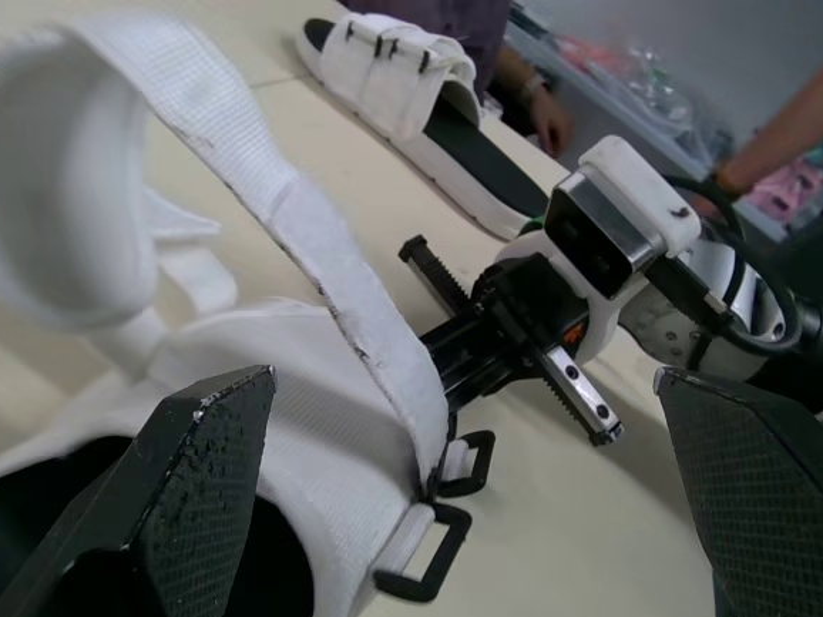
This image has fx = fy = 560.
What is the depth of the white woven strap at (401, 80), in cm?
44.9
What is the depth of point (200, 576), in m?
0.069
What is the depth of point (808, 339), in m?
0.274
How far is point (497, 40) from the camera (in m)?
0.831
